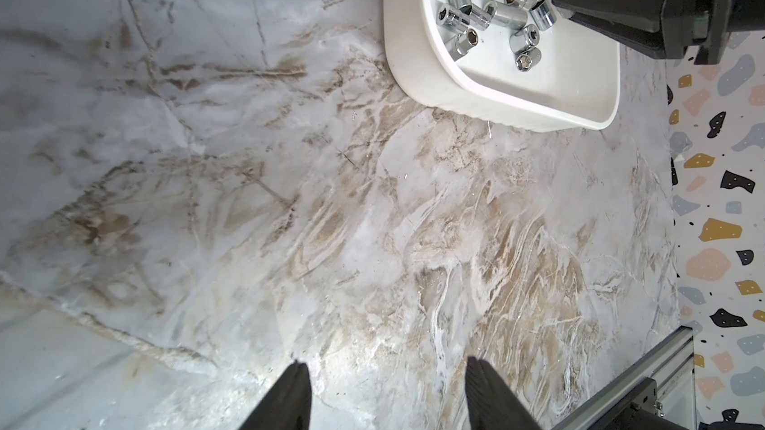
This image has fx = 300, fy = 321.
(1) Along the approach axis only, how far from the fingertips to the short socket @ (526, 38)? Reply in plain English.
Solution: Something like 10.4 in.
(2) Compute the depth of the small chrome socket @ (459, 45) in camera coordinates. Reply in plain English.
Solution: It's roughly 9.6 in from the lens.
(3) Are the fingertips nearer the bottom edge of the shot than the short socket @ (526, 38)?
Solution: Yes.
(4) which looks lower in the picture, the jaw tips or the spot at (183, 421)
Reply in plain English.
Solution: The spot at (183, 421) is lower in the picture.
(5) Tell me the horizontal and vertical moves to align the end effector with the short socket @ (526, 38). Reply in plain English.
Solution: Shift 5.1 in right and 3.5 in up.
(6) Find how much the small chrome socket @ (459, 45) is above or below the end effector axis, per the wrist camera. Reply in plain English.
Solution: Nudge it 3.3 in up.
